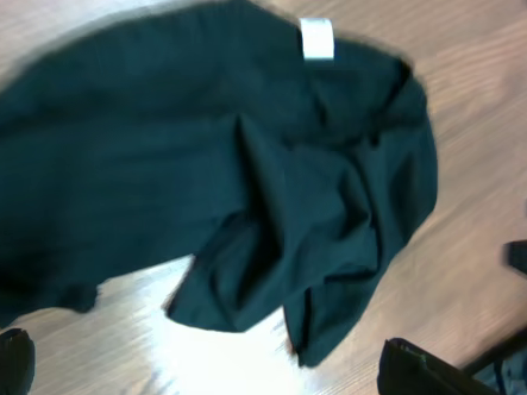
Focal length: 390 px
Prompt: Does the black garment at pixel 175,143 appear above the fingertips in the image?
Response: yes

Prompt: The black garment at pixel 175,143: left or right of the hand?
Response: left

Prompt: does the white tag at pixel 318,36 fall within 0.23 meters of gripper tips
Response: no

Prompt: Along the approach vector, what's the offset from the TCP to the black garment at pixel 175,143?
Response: 0.22 meters

